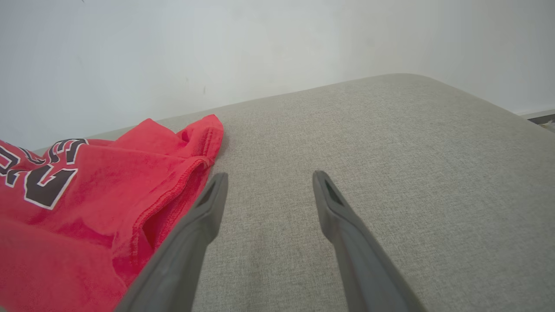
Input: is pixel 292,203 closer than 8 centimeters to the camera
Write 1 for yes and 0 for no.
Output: 0
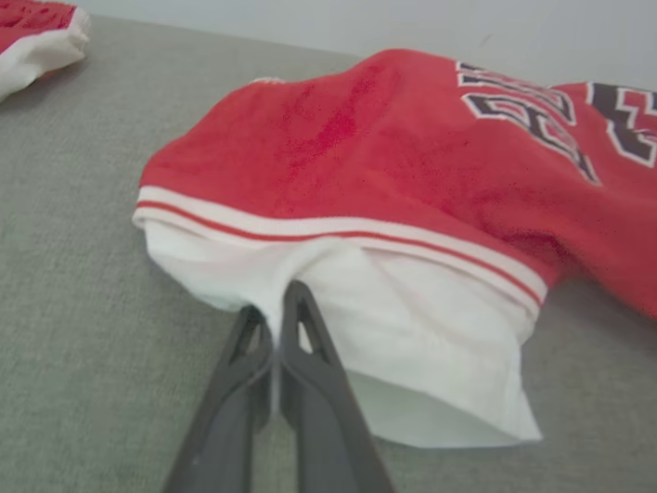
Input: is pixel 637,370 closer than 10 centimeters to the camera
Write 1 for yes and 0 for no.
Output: 0
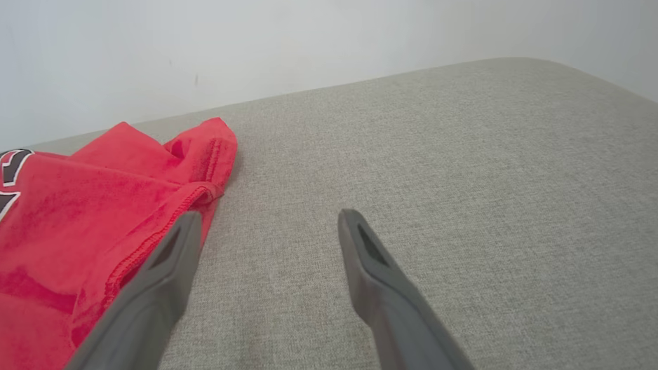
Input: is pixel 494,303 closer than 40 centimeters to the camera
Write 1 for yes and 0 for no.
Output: 1
